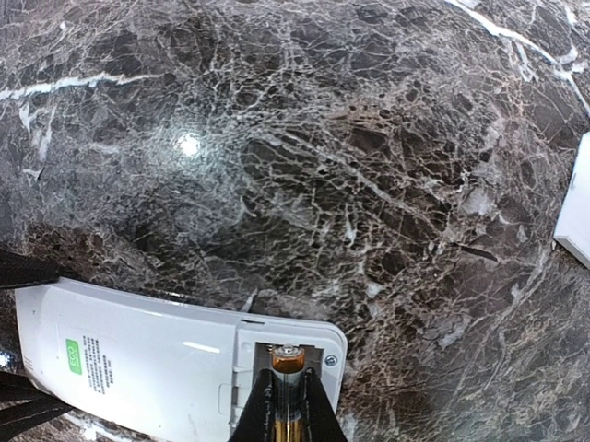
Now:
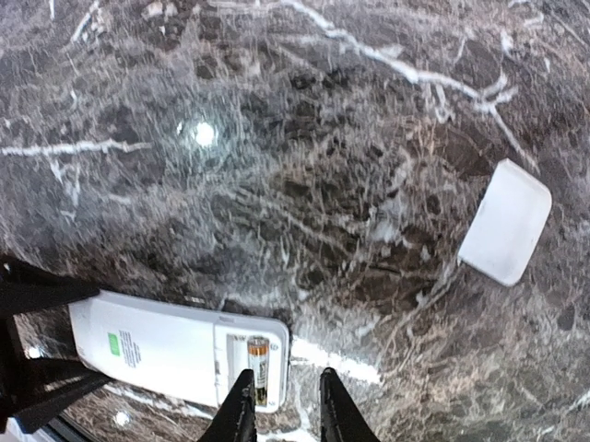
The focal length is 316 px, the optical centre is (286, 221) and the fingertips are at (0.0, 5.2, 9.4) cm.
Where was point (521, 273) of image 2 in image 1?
out of view
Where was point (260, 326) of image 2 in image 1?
[309, 331]
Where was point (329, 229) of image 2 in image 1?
[412, 196]
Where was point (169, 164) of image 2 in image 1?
[182, 100]
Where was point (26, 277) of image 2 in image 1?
out of view
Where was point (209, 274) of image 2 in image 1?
[231, 259]
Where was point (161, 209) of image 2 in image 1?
[164, 161]
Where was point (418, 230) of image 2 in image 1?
[515, 204]
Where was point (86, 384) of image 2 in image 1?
[37, 410]
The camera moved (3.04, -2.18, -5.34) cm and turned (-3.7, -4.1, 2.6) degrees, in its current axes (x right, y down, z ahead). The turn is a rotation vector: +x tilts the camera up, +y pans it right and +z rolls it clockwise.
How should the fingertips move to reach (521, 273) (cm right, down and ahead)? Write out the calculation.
In image 1: out of view, so can't triangulate
Depth by eye ≈ 12.9 cm
Right of the camera ≈ 12.0 cm
Down from the camera ≈ 2.6 cm
From the fingertips = (right, down, depth) - fingertips = (12.0, 2.6, 12.9) - (0.0, 5.2, 9.4) = (12.0, -2.6, 3.5) cm
Between the fingers? no
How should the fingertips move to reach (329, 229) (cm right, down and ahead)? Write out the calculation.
In image 1: (412, 196)
Lens distortion: small
With the camera's turn undone = (412, 196) rotated by (3.7, 4.1, -2.6) degrees = (438, 168)
Shift in x = 438 - 329 = 109 px
Pixels from centre = 438 - 286 = 152 px
Depth = (focal length × move right - pixels from centre × move ahead) / shift = (316 × 3.04 - 152 × (-5.34)) / 109 = (960.64 - (-811.68)) / 109 = 1772.32 / 109 = 16.3 cm
Right of the camera = (x - centre x) × depth / focal length = (329 - 286) × 16.3 / 316 = 2.2 cm
Down from the camera = (y - centre y) × depth / focal length = (229 - 221) × 16.3 / 316 = 0.4 cm
From the fingertips = (right, down, depth) - fingertips = (2.2, 0.4, 16.3) - (0.0, 5.2, 9.4) = (2.2, -4.8, 6.9) cm
Between the fingers? no
